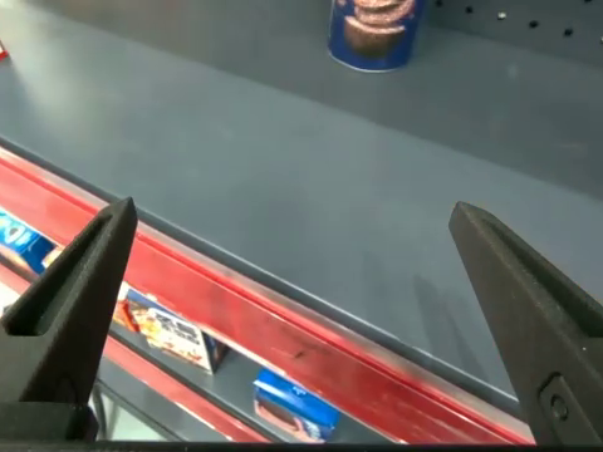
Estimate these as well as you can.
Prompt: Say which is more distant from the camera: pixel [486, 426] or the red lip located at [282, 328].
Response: Seen from the camera, of pixel [486, 426] and the red lip located at [282, 328] the further one is the red lip located at [282, 328].

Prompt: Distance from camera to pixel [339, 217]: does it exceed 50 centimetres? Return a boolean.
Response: False

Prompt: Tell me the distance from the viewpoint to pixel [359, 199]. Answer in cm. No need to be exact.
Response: The distance from the camera to pixel [359, 199] is 24 centimetres.

